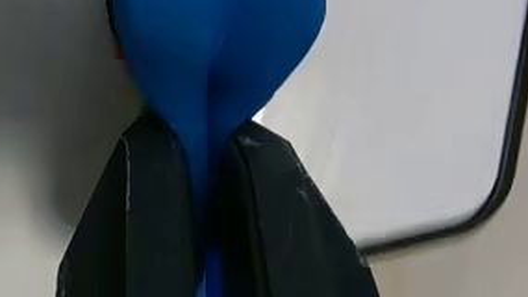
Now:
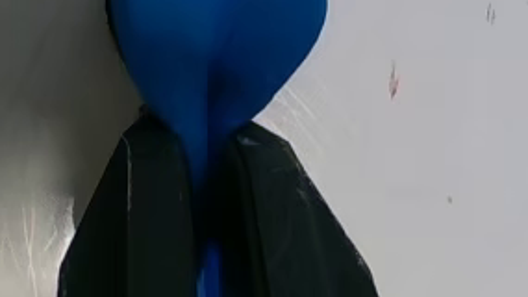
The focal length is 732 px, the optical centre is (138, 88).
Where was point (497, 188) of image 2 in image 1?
out of view
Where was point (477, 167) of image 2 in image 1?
out of view
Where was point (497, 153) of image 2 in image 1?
out of view
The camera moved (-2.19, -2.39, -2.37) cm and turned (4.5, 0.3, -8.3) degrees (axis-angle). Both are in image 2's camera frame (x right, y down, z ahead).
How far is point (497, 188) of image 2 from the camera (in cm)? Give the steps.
In image 1: out of view, so can't triangulate
Depth ≈ 17.0 cm
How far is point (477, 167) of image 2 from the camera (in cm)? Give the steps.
In image 1: out of view, so can't triangulate
Depth ≈ 16.5 cm
